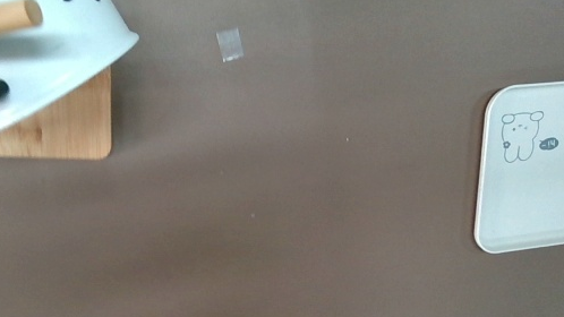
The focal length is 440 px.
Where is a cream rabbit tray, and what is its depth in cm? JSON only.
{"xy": [533, 195], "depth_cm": 58.4}
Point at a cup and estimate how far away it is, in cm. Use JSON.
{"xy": [44, 61], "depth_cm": 17.1}
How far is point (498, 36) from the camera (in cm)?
51.8
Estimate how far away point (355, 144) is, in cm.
52.6
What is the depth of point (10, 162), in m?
0.469
